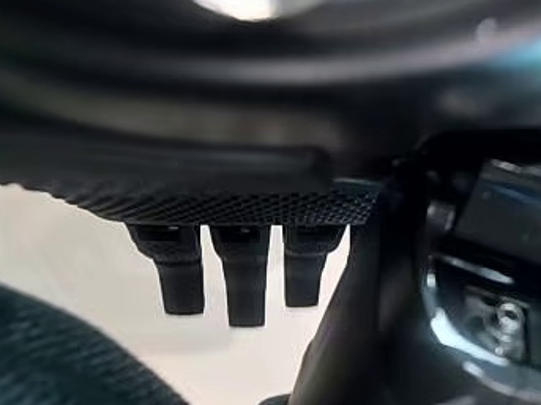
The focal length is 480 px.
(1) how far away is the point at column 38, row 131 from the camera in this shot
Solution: 6.2cm
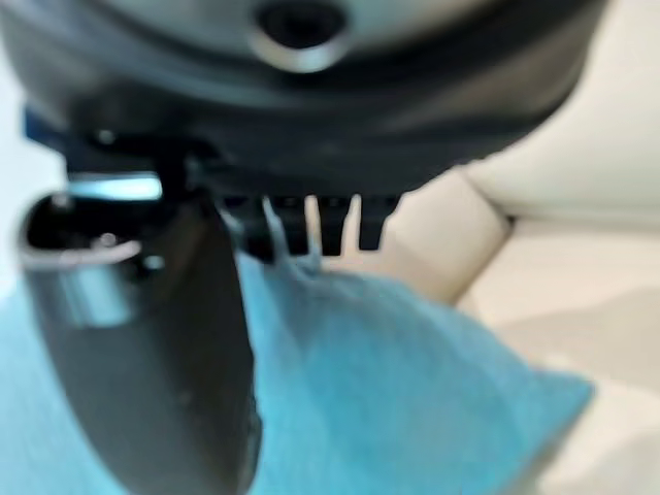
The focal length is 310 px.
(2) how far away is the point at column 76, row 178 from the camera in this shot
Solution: 6.0cm
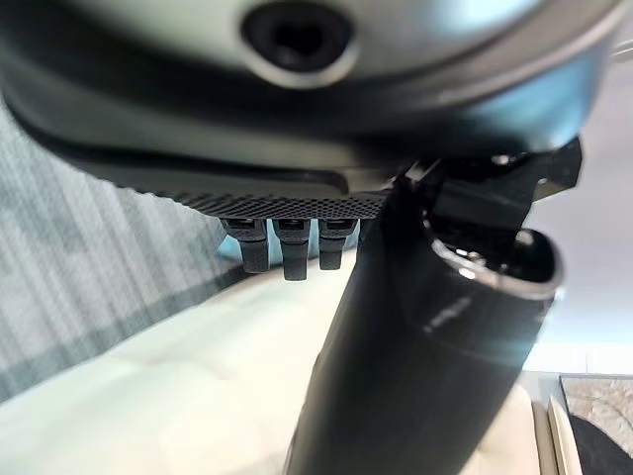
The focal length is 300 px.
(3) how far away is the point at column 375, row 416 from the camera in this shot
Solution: 7.3cm
